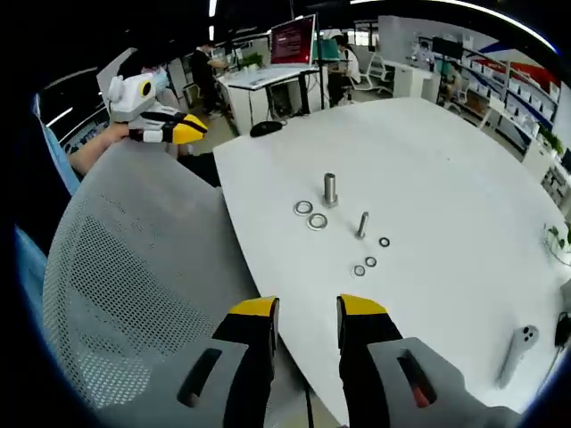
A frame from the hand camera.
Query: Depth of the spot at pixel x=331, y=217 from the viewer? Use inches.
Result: 13.1in.
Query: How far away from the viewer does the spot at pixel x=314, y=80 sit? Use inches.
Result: Somewhere near 74.3in.
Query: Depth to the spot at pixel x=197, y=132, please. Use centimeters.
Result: About 23.5cm from the camera.
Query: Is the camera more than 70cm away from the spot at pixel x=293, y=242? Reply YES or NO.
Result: NO.
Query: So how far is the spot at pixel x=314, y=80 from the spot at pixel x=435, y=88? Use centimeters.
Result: approx 272.9cm
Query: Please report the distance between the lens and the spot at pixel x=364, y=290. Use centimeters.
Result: 24.3cm, roughly.
